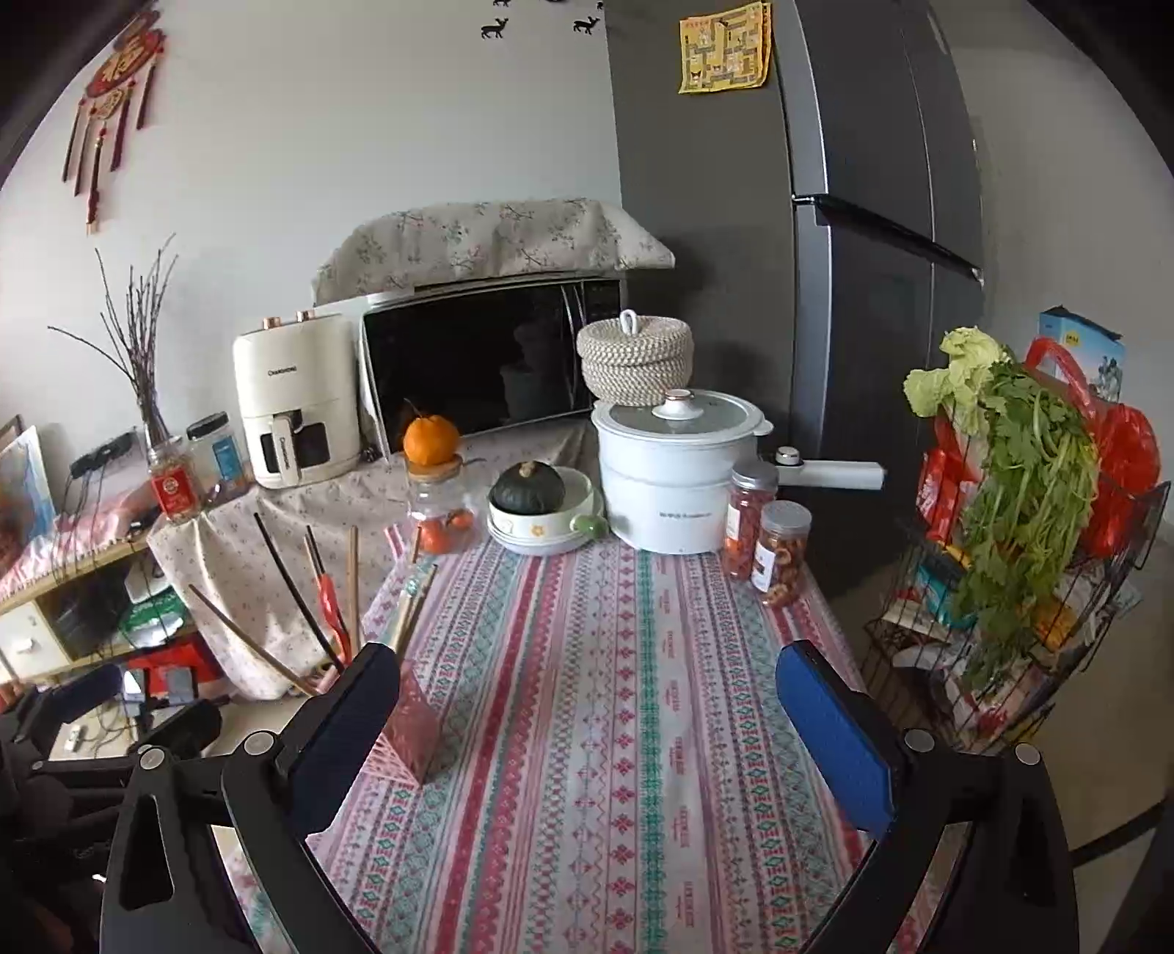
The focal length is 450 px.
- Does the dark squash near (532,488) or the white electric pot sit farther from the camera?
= dark squash
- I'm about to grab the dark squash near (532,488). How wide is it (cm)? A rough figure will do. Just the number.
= 10
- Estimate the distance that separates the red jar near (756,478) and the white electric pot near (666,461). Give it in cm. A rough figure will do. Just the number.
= 11
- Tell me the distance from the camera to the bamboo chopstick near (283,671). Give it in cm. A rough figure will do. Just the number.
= 27
